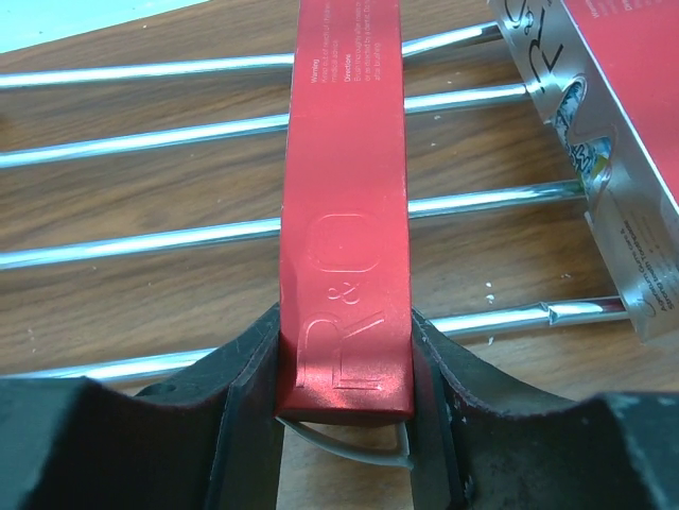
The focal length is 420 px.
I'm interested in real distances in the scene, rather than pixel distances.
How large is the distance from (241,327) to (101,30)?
0.774 ft

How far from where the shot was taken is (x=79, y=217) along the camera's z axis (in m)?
0.227

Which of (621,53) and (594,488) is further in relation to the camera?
(621,53)

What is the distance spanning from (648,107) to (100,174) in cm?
26.0

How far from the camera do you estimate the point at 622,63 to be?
0.144 m

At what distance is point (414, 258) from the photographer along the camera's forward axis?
205 mm

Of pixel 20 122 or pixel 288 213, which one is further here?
pixel 20 122

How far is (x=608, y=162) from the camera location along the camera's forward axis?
149 millimetres

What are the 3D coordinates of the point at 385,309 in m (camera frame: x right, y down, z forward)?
(0.010, 0.013, 0.115)

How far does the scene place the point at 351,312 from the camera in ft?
0.376

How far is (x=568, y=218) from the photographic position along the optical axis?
208mm

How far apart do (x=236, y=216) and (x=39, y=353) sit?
0.378 feet

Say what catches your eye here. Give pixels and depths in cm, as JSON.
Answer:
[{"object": "red toothpaste", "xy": [345, 213], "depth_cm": 12.6}]

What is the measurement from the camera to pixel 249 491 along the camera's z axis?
0.071 metres

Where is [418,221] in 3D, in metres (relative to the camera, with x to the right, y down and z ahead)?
(0.036, -0.020, 0.212)

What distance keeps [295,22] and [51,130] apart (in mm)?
165

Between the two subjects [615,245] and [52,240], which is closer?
[615,245]

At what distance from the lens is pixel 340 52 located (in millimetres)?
150
